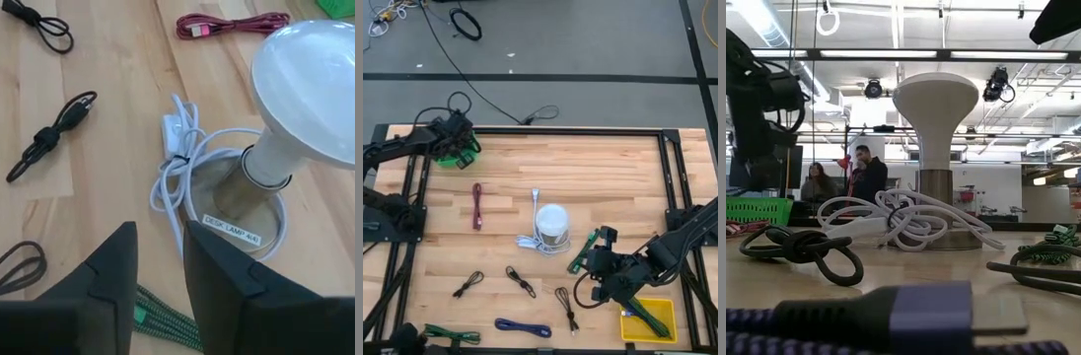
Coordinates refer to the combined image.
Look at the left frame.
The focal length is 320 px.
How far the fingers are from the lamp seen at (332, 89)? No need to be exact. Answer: 5 in
